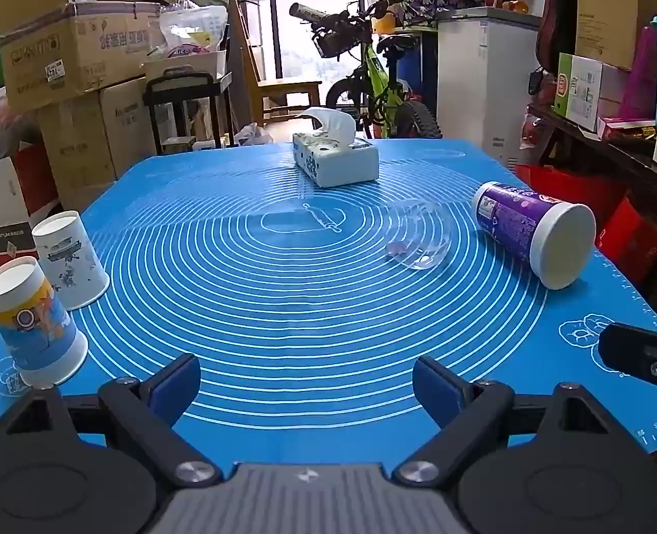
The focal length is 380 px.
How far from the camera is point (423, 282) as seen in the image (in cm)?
32.2

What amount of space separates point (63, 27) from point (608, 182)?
1480 mm

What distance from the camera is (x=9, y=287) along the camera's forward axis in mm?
187

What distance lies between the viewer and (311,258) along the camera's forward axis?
36.2 centimetres

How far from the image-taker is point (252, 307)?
302mm

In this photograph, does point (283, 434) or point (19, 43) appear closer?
point (283, 434)

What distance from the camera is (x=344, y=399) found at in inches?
8.87

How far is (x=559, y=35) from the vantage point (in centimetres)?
93.6

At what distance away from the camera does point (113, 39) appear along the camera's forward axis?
71.4 cm

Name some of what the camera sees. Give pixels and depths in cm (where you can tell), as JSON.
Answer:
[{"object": "blue mat", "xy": [298, 303], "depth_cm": 30.6}, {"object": "clear plastic cup", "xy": [418, 237]}, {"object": "purple paper cup", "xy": [531, 232], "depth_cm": 29.2}, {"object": "bicycle", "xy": [375, 84]}, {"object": "tissue box", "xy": [336, 158], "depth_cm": 48.6}]

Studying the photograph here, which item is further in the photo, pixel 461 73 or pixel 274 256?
pixel 461 73

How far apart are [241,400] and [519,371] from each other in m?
0.186

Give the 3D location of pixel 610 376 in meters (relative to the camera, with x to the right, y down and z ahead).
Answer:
(0.208, 0.080, 0.215)

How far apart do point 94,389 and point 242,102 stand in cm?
205.0

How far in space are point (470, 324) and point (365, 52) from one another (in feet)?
4.768

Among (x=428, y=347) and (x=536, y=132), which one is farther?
(x=536, y=132)

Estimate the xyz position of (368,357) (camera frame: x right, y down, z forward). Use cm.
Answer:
(2.8, 6.1, 25.4)

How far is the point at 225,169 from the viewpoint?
59.5 centimetres
